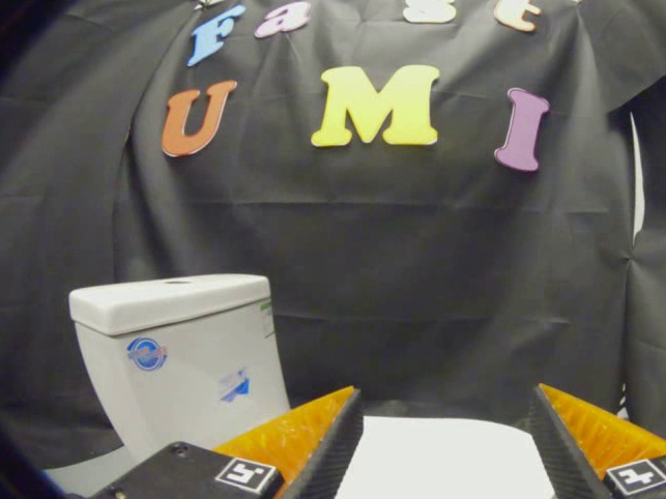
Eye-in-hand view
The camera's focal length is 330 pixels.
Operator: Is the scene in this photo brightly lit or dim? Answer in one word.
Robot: Bright
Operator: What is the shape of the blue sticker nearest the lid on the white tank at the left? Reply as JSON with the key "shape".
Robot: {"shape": "round"}
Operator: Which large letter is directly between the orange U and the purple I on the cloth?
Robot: The yellow M
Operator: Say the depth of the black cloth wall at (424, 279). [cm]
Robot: 100.4 centimetres.
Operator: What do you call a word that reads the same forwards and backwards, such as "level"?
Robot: A palindrome
